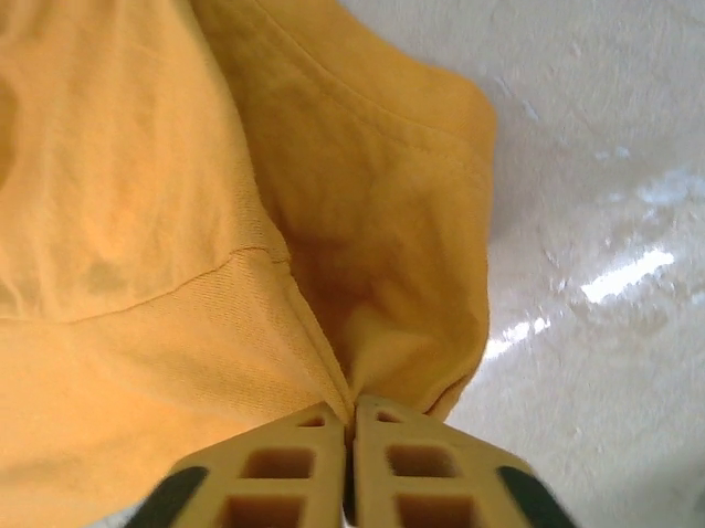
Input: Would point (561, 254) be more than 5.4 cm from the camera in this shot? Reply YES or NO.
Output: YES
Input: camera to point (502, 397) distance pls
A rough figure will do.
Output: It's 15 cm away.
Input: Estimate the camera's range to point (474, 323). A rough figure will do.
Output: 11 cm from the camera.
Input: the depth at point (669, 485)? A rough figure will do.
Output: 14 cm, roughly.
